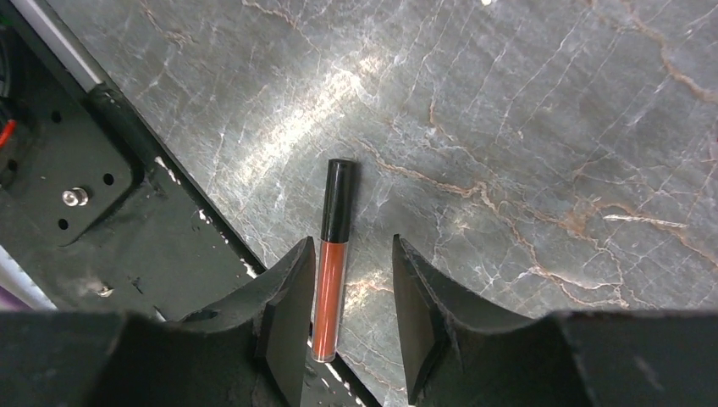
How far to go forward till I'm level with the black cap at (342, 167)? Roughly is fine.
About 4 cm, forward only.
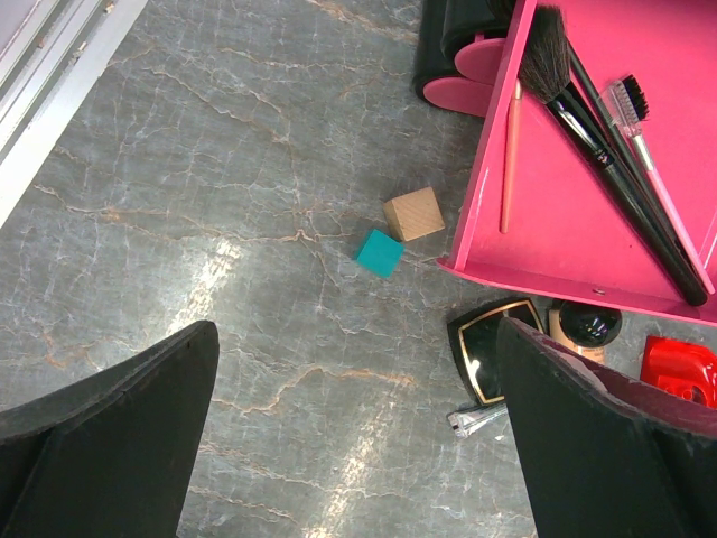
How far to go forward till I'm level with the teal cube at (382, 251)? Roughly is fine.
About 14 cm, forward only.
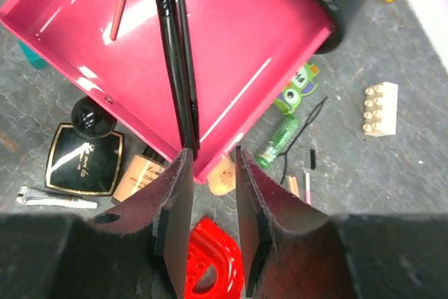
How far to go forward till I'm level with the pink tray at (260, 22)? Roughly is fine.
About 14 cm, forward only.
